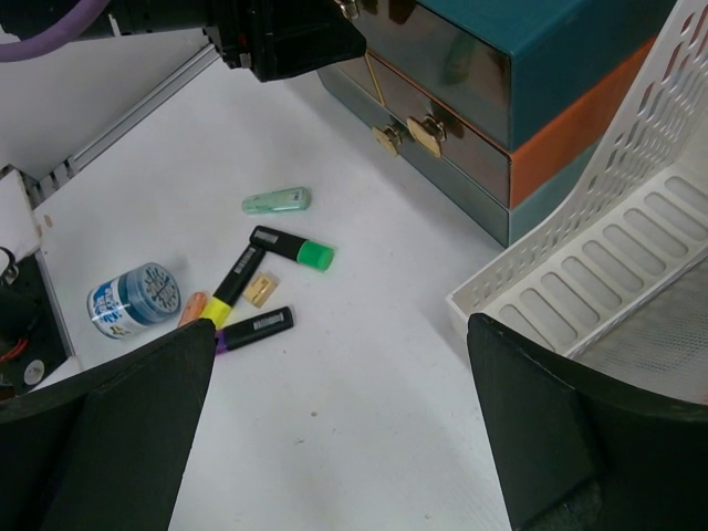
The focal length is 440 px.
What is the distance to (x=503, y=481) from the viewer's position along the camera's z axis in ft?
0.377

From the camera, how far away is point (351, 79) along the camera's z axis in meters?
0.440

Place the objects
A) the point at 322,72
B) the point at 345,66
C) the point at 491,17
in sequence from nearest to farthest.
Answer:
the point at 491,17, the point at 345,66, the point at 322,72

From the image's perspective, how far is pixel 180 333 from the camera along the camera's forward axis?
0.124 meters

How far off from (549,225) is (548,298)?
80mm

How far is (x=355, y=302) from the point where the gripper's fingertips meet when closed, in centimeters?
28.9

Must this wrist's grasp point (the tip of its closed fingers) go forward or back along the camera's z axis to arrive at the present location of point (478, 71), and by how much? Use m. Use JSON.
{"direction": "forward", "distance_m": 0.091}

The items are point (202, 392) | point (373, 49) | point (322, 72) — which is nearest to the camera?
point (202, 392)

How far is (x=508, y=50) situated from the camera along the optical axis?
0.208m

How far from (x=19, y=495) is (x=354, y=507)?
0.348 meters

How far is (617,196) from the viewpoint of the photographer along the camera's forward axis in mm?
374

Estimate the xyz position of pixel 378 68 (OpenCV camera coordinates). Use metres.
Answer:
(0.019, -0.166, 0.359)

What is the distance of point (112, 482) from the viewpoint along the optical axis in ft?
0.282

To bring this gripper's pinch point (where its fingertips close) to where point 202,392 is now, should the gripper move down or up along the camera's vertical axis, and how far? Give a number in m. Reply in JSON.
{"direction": "down", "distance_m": 0.020}

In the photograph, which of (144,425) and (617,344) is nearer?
(144,425)

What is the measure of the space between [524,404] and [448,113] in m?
0.251

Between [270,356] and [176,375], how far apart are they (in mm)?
334

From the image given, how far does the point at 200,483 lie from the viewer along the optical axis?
1.354ft

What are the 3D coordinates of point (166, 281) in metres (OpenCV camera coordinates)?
(-0.214, 0.014, 0.490)

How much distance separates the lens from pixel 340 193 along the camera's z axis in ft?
1.626

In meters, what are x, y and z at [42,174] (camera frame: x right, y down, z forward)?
(-0.517, -0.156, 0.713)

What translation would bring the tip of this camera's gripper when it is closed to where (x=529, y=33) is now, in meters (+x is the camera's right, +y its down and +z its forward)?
(0.088, -0.132, 0.059)

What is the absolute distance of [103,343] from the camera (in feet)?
1.686

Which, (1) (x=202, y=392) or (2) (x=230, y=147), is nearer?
(1) (x=202, y=392)

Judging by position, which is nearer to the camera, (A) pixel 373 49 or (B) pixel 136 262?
(A) pixel 373 49

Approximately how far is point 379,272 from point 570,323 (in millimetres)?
179

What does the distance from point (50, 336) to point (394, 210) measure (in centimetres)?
44.9
